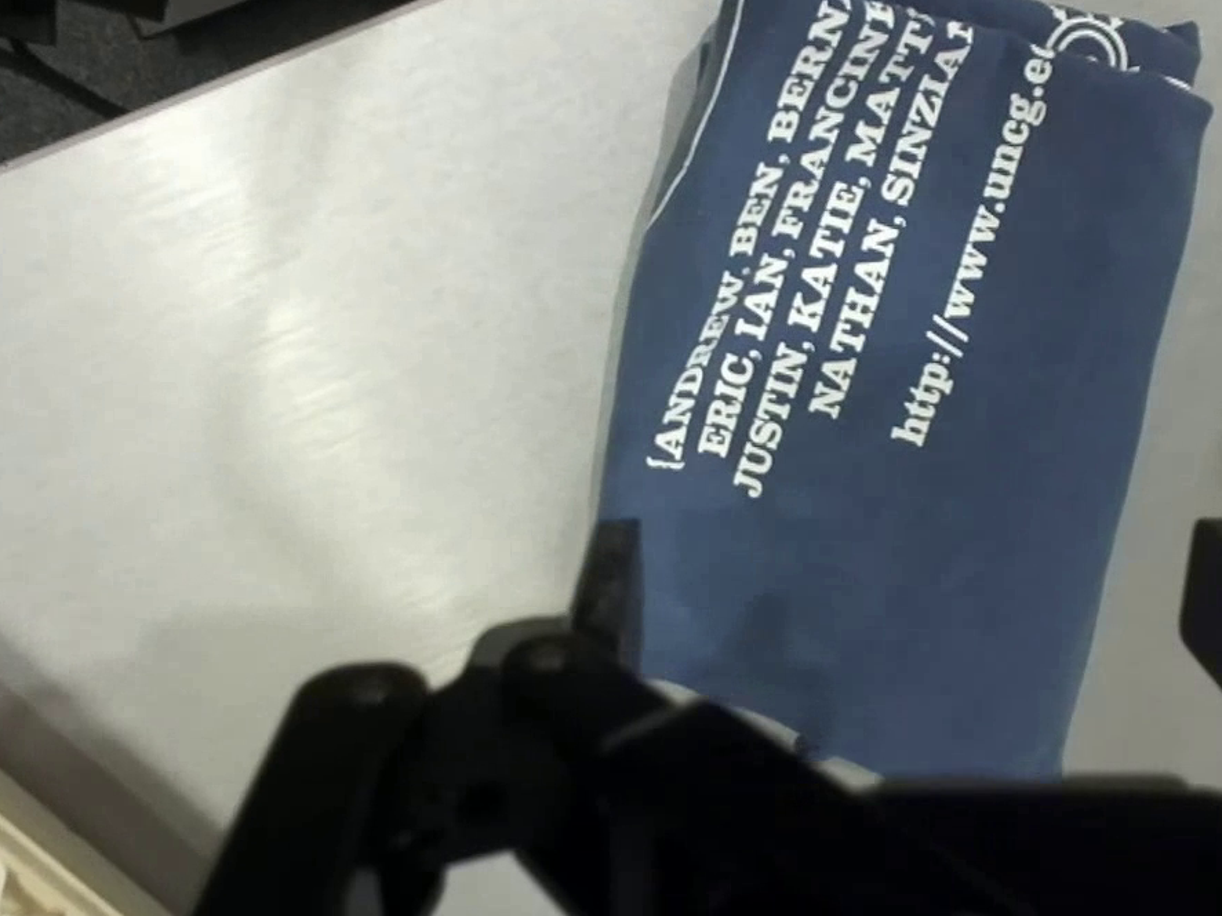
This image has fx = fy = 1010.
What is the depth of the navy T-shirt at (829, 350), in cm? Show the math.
Actual size ≈ 17.0 cm
Opposite edges: (629, 303), (1140, 423)
Size in pixels = √((1140 - 629)² + (423 - 303)²) = 525 px
Distance = focal length · actual size / size in pixels = 1010 · 17.0 / 525 = 32.7 cm
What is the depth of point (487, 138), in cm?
32.1
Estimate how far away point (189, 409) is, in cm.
33.0
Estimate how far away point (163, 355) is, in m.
0.32
